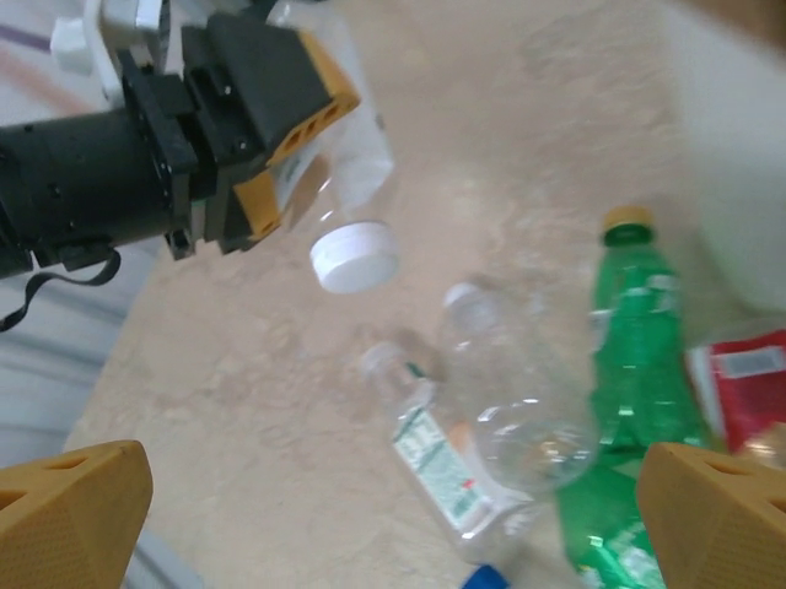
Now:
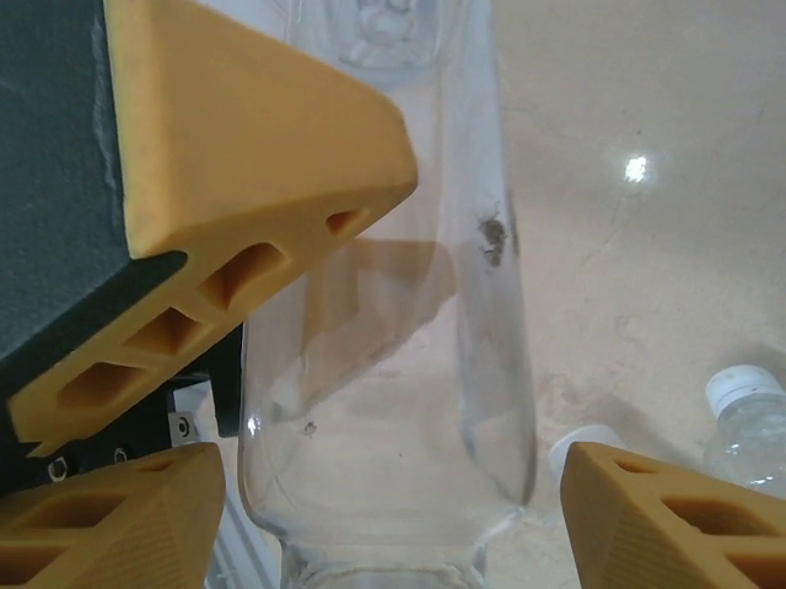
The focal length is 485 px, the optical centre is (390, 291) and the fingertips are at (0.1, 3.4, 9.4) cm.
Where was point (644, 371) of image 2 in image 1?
[415, 306]
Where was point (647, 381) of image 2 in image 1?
[418, 312]
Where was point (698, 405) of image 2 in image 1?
[441, 314]
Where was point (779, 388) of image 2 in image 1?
[479, 291]
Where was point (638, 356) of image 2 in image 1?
[412, 297]
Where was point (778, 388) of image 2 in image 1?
[478, 291]
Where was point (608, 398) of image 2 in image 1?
[398, 329]
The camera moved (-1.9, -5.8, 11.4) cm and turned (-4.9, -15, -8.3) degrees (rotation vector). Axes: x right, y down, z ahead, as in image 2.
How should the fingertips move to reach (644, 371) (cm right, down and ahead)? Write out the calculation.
Same point in image 1: (415, 306)
Lens distortion: small
With the camera's turn undone = (415, 306) rotated by (4.9, 15, 8.3) degrees = (547, 277)
Disparity in x = 547 - 644 = -97 px
Pixels from centre = 547 - 390 = 157 px
Depth = (focal length * move right - pixels from centre * move ahead) / disparity = (485 * (-1.9) - 157 * 11.4) / (-97) = (-921.5 - 1789.8) / (-97) = -2711.3 / (-97) = 28.0 cm
Right of the camera = (x - centre x) * depth / focal length = (644 - 390) * 28.0 / 485 = 14.7 cm
Down from the camera = (y - centre y) * depth / focal length = (371 - 291) * 28.0 / 485 = 4.6 cm
Offset = (right, down, depth) - fingertips = (14.7, 4.6, 28.0) - (0.1, 3.4, 9.4) = (14.6, 1.2, 18.6) cm
Between the fingers? no
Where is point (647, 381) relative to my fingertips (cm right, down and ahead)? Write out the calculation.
Same point in image 1: (418, 312)
Lens distortion: small
With the camera's turn undone = (418, 312) rotated by (4.9, 15, 8.3) degrees = (550, 284)
Disparity in x = 550 - 647 = -97 px
Pixels from centre = 550 - 390 = 160 px
Depth = (focal length * move right - pixels from centre * move ahead) / disparity = (485 * (-1.9) - 160 * 11.4) / (-97) = (-921.5 - 1824) / (-97) = -2745.5 / (-97) = 28.3 cm
Right of the camera ≈ 15.2 cm
Down from the camera ≈ 5.3 cm
Offset = (right, down, depth) - fingertips = (15.2, 5.3, 28.3) - (0.1, 3.4, 9.4) = (15.1, 1.9, 18.9) cm
Between the fingers? no
